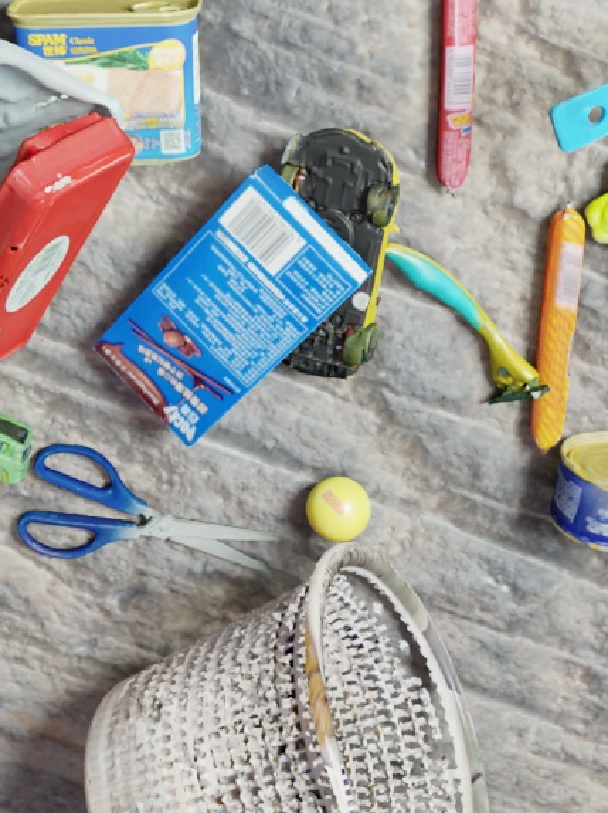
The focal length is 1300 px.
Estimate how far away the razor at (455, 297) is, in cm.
77.1
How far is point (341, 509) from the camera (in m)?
0.79
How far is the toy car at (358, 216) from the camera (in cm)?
74.3
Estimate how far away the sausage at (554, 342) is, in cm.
77.7
